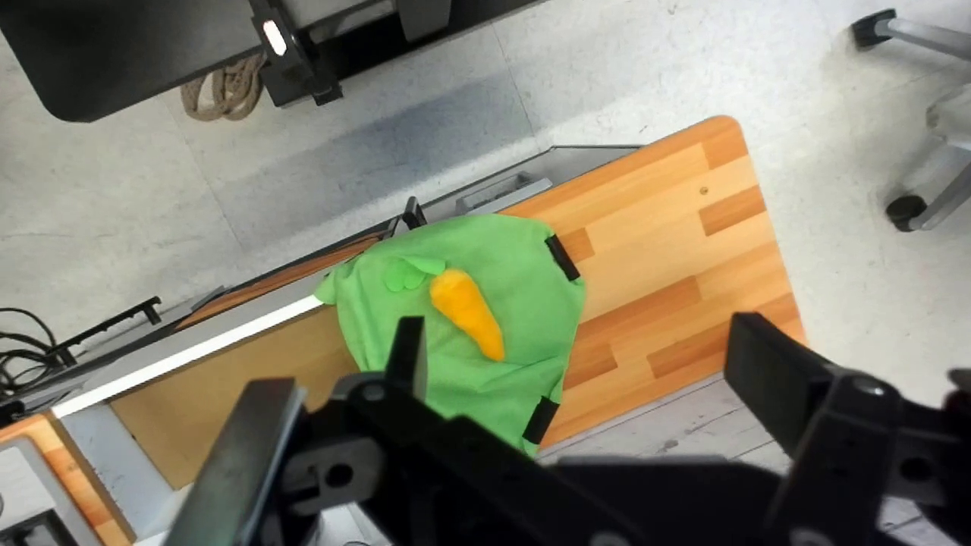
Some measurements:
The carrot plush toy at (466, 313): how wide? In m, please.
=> 0.036 metres
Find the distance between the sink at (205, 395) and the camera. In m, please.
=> 0.646 metres
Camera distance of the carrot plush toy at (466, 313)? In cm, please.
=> 52.0 centimetres
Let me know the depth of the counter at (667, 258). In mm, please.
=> 554 millimetres
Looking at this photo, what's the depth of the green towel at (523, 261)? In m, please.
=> 0.541 metres
